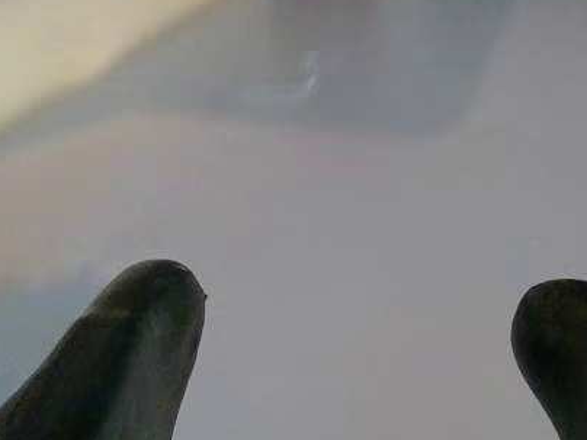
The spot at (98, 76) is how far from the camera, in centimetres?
Approximately 52.4cm
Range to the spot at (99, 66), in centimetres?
Approximately 52.9cm
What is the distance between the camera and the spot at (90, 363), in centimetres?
Approximately 6.8cm
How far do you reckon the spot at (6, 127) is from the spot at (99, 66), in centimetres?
Approximately 10.9cm
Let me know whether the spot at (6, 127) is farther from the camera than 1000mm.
No
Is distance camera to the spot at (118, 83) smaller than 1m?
Yes
